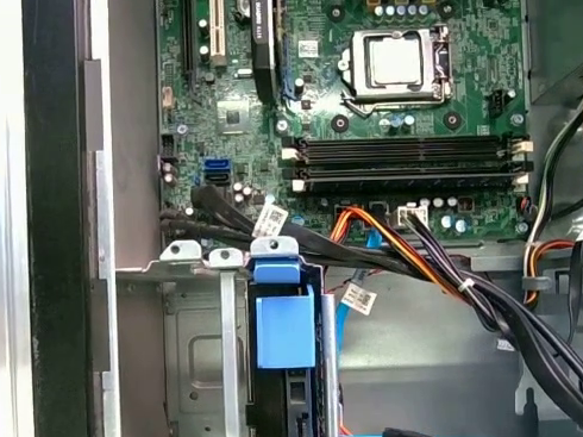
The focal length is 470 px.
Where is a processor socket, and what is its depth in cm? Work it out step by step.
Position in the image: (388, 64)
Edges: (341, 70), (450, 64)
Apparent span = √((450 − 341)² + (70 − 64)²) = 109 px
Actual span ≈ 7.3 cm
Distance from the camera = focal length × actual span / apparent span = 470 × 7.3 / 109 = 31.5 cm
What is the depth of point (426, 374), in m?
0.329
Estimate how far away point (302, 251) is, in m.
0.253
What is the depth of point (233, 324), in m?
0.175
